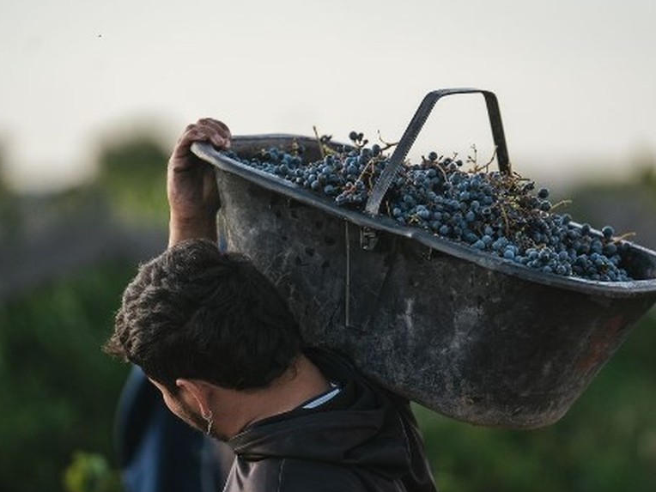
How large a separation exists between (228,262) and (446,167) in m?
0.44

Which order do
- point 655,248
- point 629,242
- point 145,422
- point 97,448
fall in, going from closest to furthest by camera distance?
point 629,242
point 145,422
point 97,448
point 655,248

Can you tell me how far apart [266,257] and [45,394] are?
27.2 feet

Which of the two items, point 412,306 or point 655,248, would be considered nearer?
point 412,306

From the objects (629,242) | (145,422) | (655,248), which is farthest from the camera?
(655,248)

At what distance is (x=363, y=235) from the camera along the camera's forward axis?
414 centimetres

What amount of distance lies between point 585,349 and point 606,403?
10018 mm

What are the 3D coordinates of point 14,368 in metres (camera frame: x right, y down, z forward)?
(-1.66, 0.65, 13.05)

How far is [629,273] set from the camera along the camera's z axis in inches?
187

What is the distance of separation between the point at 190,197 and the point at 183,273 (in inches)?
26.5

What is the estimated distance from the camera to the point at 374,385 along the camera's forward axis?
4.48 m

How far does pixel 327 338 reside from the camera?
450cm

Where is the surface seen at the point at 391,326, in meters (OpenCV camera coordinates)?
(0.11, 0.14, 4.30)

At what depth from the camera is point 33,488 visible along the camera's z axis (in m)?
11.9

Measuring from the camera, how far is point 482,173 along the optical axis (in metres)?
4.45

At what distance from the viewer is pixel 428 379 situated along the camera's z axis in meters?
4.29

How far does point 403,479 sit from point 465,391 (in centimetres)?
39

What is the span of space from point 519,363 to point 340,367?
0.37 meters

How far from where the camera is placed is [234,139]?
482 cm

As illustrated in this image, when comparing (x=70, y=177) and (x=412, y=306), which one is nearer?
(x=412, y=306)

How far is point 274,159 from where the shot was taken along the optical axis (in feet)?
15.6

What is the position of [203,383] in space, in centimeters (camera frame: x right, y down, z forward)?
(-22, 24, 429)

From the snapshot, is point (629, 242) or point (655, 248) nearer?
point (629, 242)
